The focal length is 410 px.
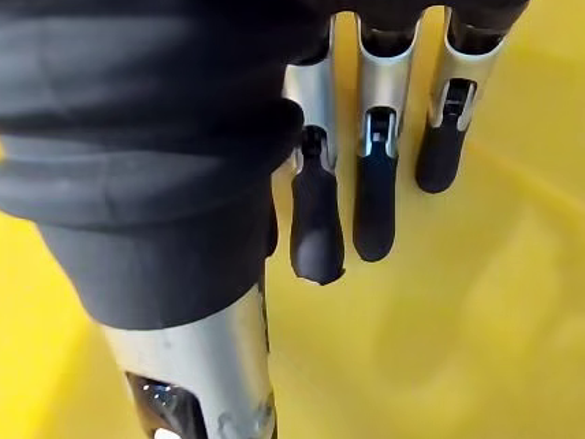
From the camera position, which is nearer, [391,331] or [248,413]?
[248,413]

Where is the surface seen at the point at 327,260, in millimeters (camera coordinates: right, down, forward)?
(9, 11, 109)

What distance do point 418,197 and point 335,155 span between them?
0.038 metres

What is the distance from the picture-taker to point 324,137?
0.114m

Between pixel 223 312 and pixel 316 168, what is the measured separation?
6.2 cm

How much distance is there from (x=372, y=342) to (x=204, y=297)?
0.287 feet

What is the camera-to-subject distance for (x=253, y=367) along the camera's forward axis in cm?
6.7

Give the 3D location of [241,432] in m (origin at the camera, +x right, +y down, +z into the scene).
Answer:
(-0.008, 0.035, 0.068)

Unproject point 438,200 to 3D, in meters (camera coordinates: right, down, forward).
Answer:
(0.047, -0.006, 0.131)

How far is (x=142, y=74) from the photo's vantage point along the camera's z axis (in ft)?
0.149

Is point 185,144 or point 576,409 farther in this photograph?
point 576,409

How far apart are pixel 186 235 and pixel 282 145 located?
0.058ft

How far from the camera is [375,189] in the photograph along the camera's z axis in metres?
0.123

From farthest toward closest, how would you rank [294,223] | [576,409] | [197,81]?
[576,409] → [294,223] → [197,81]

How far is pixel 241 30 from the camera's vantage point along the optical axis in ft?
0.154

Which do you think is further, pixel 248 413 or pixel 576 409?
pixel 576 409

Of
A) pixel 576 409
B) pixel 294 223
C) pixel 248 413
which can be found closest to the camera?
pixel 248 413

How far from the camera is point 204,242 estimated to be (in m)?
0.056

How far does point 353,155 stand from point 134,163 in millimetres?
87

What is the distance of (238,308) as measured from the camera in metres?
0.062

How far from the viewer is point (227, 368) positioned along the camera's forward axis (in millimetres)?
64

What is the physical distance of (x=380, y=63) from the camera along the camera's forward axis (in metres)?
0.107
